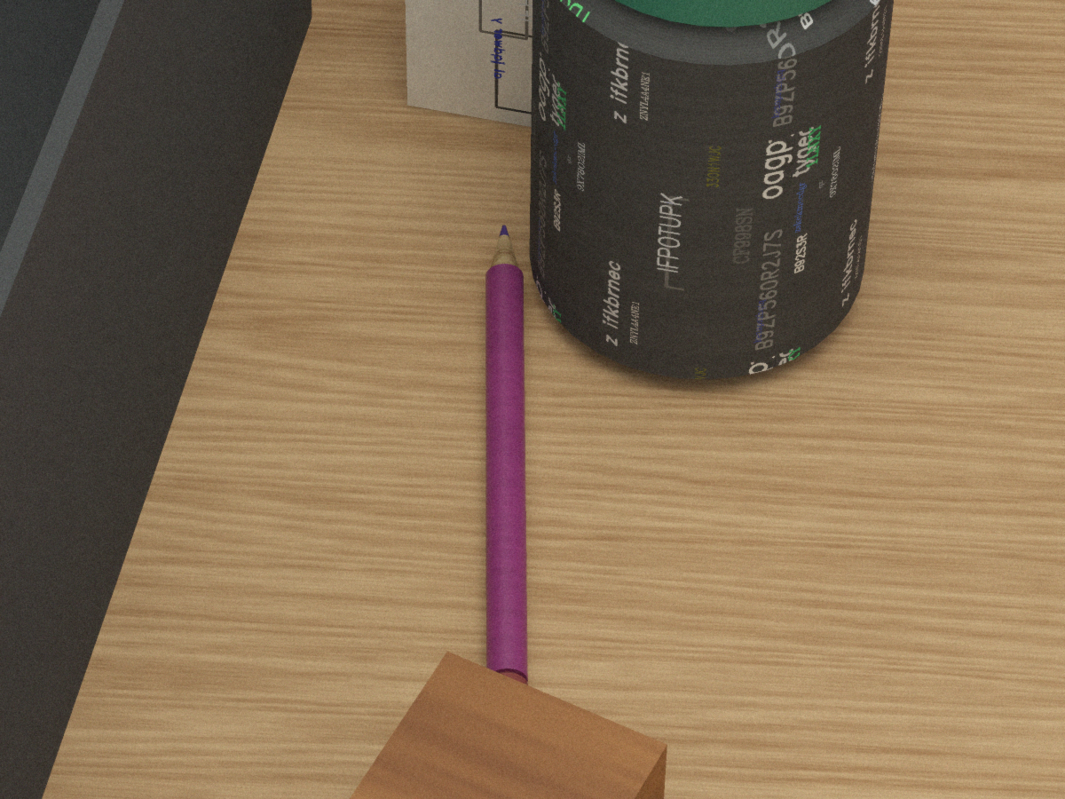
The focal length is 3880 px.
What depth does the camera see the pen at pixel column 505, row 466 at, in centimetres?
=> 76.1
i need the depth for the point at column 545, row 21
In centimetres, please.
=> 73.3
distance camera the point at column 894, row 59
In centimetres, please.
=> 84.6
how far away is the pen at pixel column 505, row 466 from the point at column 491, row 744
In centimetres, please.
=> 9.8
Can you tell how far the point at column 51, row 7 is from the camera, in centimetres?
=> 85.0
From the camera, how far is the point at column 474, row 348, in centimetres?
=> 79.1
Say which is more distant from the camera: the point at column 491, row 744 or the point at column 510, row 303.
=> point at column 510, row 303
